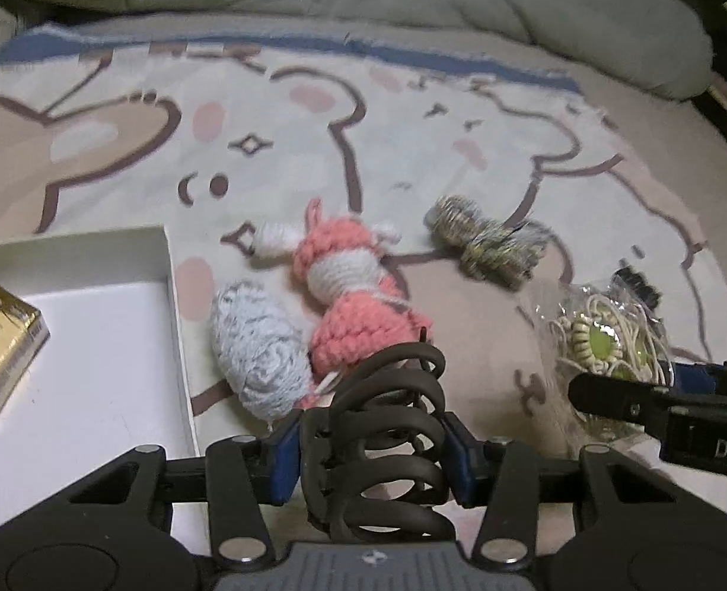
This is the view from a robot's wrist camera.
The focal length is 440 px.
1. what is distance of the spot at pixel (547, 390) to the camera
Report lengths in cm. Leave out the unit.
29.7
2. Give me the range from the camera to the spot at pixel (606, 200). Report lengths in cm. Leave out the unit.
45.9
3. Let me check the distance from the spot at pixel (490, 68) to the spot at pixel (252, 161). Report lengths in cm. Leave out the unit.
42.4
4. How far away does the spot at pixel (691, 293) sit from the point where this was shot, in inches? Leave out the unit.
16.6
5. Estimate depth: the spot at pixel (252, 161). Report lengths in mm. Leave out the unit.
340
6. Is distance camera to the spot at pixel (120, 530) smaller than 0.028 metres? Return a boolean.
false
